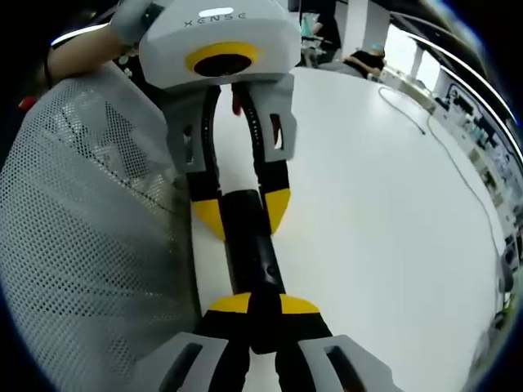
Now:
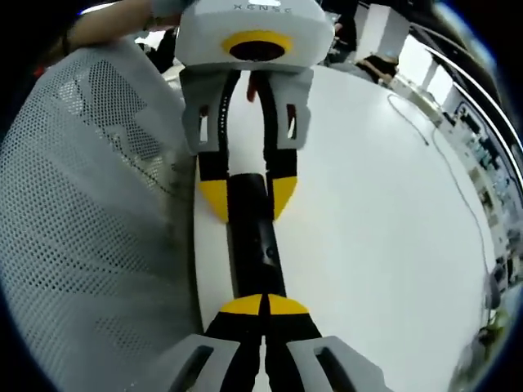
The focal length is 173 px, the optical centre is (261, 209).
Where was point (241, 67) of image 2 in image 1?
[217, 82]
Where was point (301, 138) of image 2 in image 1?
[289, 148]
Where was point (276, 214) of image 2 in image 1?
[273, 228]
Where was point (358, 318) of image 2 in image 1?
[367, 322]
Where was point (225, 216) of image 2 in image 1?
[222, 234]
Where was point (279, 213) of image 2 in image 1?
[276, 227]
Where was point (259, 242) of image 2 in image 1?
[259, 260]
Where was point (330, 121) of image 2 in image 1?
[322, 123]
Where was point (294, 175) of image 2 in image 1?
[286, 186]
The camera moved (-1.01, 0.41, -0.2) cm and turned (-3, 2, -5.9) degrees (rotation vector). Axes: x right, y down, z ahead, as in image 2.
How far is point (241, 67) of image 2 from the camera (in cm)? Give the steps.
Match in image 1: (217, 82)
Lens distortion: too large to triangulate
Estimated depth ~ 7.8 cm
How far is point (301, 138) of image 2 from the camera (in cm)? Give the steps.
Match in image 1: (289, 148)
Lens distortion: too large to triangulate
Estimated depth ~ 12.0 cm
